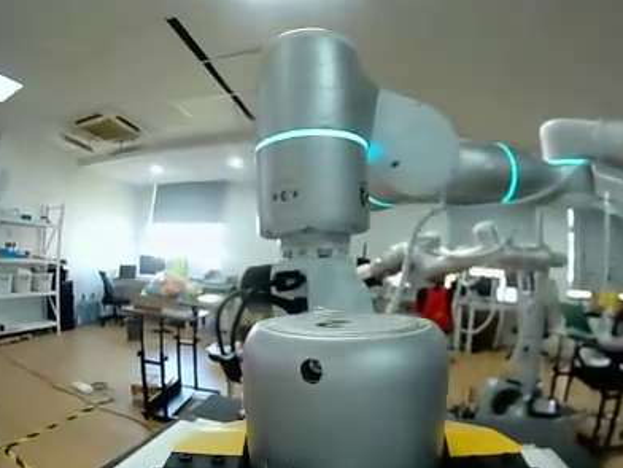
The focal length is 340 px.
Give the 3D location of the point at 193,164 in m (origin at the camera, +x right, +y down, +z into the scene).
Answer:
(-1.742, -1.041, 4.677)

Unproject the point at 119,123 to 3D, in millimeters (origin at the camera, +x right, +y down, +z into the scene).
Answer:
(-2310, -1381, 3429)

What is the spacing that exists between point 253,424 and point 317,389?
24 mm

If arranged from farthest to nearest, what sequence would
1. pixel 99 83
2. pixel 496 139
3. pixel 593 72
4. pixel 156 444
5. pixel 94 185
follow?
pixel 94 185, pixel 496 139, pixel 99 83, pixel 593 72, pixel 156 444

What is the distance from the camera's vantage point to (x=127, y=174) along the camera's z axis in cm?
490.7

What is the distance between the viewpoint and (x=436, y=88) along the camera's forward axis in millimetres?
2602

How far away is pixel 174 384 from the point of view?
2225 millimetres

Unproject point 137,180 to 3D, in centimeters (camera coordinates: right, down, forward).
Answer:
(-300.2, -98.8, 522.1)

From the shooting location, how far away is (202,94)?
2.99 m

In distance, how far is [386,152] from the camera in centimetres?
29.8

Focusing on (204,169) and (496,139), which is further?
(204,169)

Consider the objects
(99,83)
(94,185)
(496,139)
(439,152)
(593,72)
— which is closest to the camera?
(439,152)

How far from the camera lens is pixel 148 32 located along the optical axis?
1.94m

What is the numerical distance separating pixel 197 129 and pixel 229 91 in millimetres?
1086

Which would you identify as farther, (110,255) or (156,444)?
(110,255)

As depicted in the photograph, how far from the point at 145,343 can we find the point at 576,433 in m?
4.38

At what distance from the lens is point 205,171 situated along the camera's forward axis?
492.5cm

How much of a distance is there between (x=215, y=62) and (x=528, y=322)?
9.828 feet

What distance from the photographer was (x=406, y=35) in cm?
199.2

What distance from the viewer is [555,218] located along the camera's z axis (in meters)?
3.95

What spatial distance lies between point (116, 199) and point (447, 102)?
198.10 inches

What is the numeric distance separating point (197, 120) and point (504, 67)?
3.11 meters
